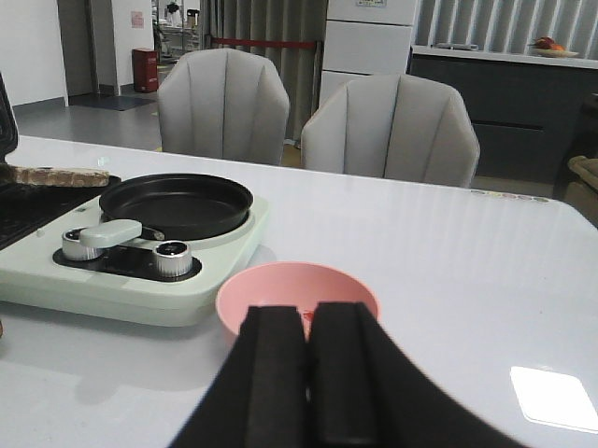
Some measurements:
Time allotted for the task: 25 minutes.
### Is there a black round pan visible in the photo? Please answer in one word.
Yes

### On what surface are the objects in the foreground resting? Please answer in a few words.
A white tabletop

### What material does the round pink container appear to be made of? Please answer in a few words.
Smooth plastic

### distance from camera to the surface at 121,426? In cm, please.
31.9 cm.

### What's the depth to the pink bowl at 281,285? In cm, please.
42.3 cm.

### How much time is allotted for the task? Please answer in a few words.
25 minutes

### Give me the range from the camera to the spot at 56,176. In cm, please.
55.1 cm.

